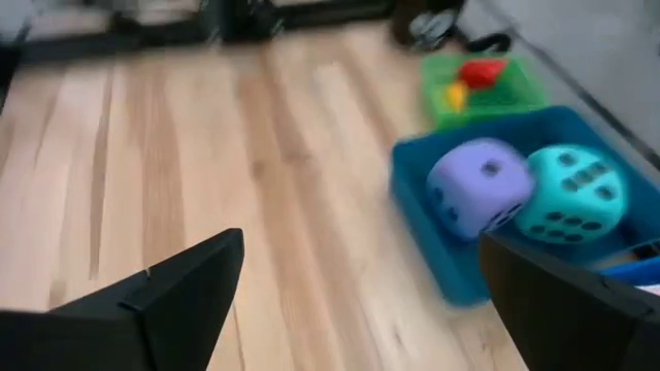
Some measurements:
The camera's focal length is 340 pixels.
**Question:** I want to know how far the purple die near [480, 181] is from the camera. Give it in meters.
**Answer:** 0.329

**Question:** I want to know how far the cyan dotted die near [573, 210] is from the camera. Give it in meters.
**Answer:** 0.326

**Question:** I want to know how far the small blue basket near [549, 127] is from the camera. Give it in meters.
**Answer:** 0.433

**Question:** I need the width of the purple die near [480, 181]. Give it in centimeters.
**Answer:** 10.4

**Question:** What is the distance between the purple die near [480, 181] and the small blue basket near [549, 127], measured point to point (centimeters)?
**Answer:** 18.7

